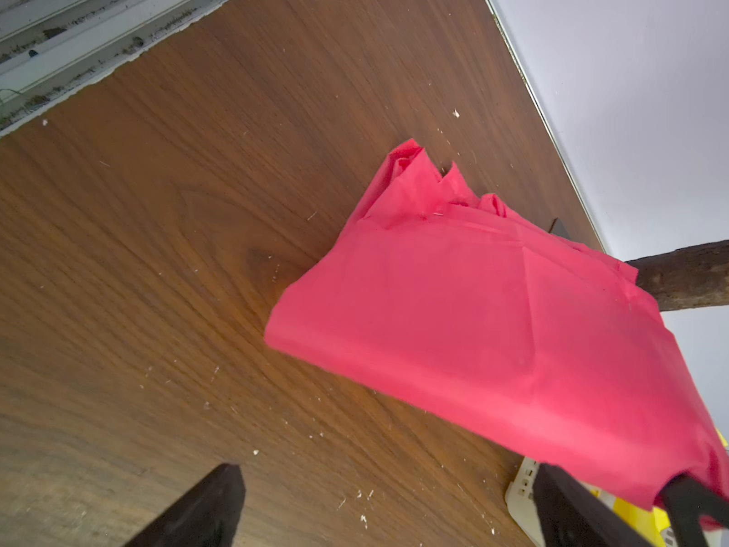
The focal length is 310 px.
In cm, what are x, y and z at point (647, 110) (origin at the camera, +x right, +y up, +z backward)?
(34.7, 18.6, -36.3)

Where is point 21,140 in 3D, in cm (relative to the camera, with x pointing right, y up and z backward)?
(-17.1, 6.2, -16.9)

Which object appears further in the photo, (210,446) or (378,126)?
(378,126)

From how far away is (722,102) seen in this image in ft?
1.044

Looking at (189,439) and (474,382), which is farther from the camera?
(189,439)

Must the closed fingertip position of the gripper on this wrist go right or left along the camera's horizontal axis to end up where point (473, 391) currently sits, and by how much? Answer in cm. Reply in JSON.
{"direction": "right", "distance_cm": 4.5}

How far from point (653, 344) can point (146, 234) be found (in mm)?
318

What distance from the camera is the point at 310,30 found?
0.257 meters

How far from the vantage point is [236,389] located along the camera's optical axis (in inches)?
7.93

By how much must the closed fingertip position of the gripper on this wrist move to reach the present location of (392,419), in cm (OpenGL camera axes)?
(1.8, -6.2, -16.4)

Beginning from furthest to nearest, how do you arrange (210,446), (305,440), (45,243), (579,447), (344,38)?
(344,38), (305,440), (210,446), (45,243), (579,447)

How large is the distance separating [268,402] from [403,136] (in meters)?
0.242

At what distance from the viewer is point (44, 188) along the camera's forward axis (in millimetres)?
170

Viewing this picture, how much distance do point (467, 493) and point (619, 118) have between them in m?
0.464

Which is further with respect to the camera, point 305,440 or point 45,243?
point 305,440

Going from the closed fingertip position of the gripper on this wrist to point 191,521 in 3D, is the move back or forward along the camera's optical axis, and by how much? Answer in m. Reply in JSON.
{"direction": "back", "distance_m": 0.022}

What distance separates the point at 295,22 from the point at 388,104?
3.62 inches

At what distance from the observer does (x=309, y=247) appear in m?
0.235

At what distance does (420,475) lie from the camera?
0.872 feet

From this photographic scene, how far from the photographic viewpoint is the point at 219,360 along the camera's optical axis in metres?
0.199

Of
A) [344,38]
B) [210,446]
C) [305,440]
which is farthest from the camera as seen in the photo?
[344,38]

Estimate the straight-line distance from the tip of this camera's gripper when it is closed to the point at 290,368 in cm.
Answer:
14.0

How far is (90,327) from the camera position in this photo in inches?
6.76

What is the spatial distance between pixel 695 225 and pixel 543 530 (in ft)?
1.763

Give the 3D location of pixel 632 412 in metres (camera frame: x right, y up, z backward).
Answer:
(0.134, -0.065, -0.141)

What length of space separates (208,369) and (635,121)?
532 millimetres

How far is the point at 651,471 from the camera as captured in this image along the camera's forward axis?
0.135 metres
